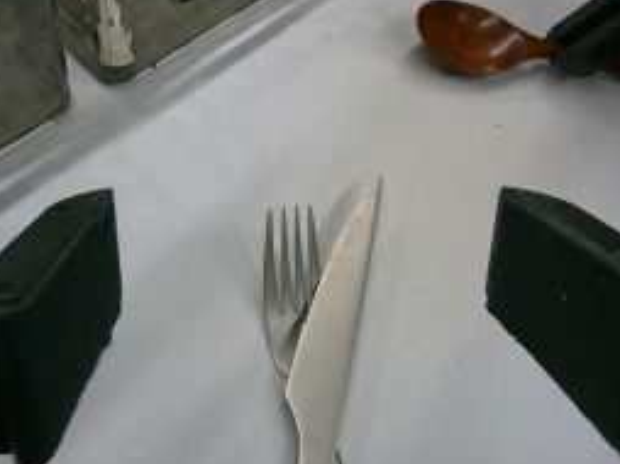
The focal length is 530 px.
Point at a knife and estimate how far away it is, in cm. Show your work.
Position in the image: (318, 374)
Opposite edges: (306, 320), (354, 330)
Size in the image = √((354 − 306)² + (330 − 320)²) = 49 px
Real size ≈ 1.8 cm
Distance = focal length × real size ÷ size in the image = 530 × 1.8 ÷ 49 = 19.5 cm
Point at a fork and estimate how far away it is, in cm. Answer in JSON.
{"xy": [291, 286], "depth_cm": 20.6}
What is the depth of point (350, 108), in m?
0.259
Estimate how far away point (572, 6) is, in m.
0.341
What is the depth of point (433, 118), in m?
0.266
